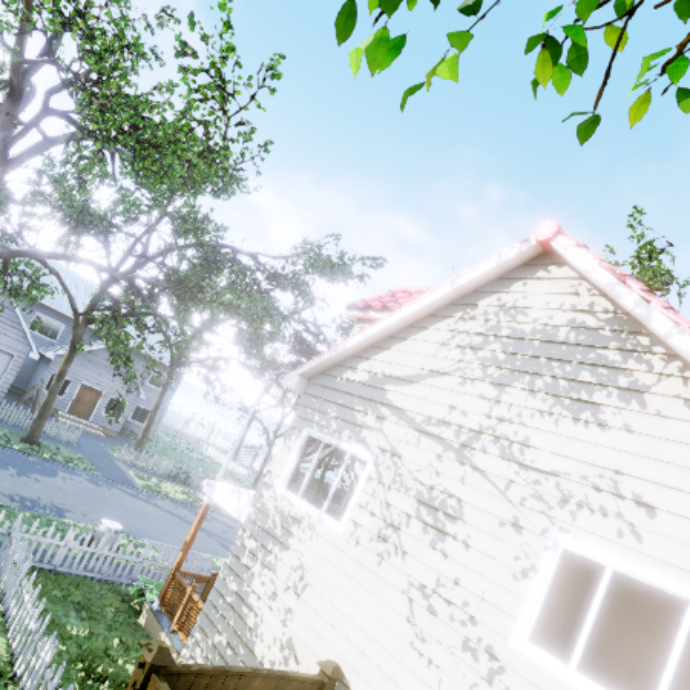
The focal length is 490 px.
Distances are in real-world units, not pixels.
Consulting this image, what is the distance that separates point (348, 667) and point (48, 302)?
105 feet

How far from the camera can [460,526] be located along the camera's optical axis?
21.8 ft

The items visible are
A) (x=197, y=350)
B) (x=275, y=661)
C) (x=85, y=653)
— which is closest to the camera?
(x=275, y=661)

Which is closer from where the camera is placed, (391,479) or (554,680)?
(554,680)

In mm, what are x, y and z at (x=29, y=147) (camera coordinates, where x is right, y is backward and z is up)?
(-7950, -12046, 4905)

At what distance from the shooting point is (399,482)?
7.59 metres

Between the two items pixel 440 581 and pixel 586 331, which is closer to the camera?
pixel 440 581

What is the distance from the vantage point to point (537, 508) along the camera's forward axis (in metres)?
6.13

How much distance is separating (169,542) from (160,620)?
791 centimetres

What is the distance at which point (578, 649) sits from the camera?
17.0ft

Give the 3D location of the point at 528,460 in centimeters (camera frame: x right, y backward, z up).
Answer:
(233, -650, -153)

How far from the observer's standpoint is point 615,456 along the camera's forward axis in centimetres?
589

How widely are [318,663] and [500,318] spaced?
571 cm

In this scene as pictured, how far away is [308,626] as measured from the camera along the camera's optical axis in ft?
24.2

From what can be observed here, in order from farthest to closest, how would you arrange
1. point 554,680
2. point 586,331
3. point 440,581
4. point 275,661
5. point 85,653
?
1. point 85,653
2. point 275,661
3. point 586,331
4. point 440,581
5. point 554,680

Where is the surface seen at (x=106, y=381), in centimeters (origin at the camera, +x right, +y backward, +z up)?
(-1616, -3160, -251)

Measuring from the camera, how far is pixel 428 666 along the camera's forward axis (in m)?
5.99

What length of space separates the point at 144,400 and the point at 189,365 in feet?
34.8

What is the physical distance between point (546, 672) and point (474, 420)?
3164mm

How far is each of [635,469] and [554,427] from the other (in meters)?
1.03

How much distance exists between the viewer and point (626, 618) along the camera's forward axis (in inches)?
296

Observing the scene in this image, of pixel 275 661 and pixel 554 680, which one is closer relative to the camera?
pixel 554 680

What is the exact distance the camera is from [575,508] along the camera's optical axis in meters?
5.88
